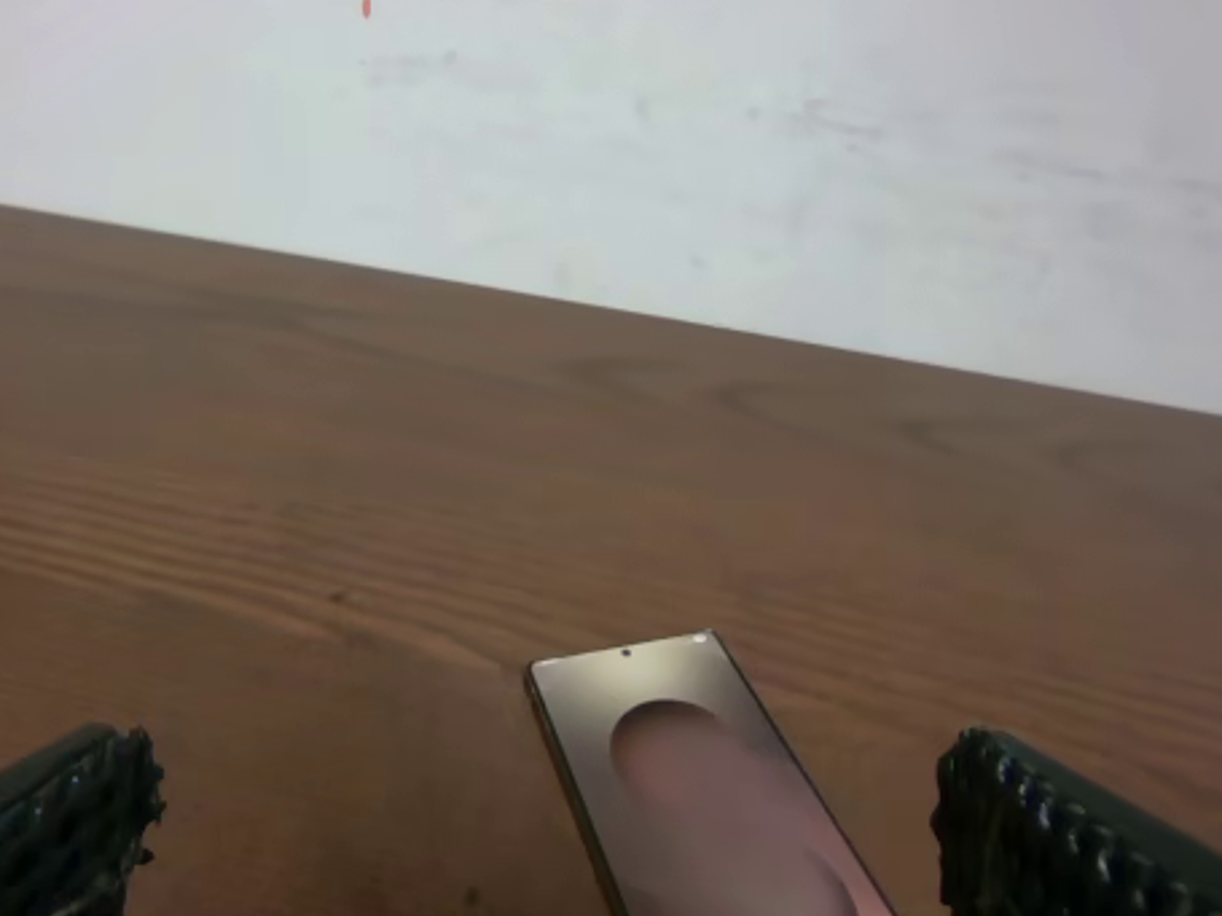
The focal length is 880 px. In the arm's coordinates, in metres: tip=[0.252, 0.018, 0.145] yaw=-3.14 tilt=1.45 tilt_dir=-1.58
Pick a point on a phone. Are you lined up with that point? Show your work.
Phone: pixel (731, 871)
Going straight down, the gripper lands: below the image
Gap right in the image ≈ 0.073 m
Gap up in the image ≈ 0.087 m
Image right, in the arm's axes = (cos(yaw), sin(yaw)) = (cos(-3.14), sin(-3.14)) = (-1.000, -0.002)
Image up, in the arm's axes = (-sin(yaw), cos(yaw)) = (0.002, -1.000)
Move = gap right × image right + gap up × image up = 0.073 × (-1.000, -0.002) + 0.087 × (0.002, -1.000) = (-0.073, -0.087) m
Target = tip + move = (0.252, 0.018) + (-0.073, -0.087) = (0.179, -0.069) m
Distance to move = √((-0.073)² + (-0.087)²) = 0.114 m
Lined up (within 0.02 m)? 0.114 ≥ 0.02, so no
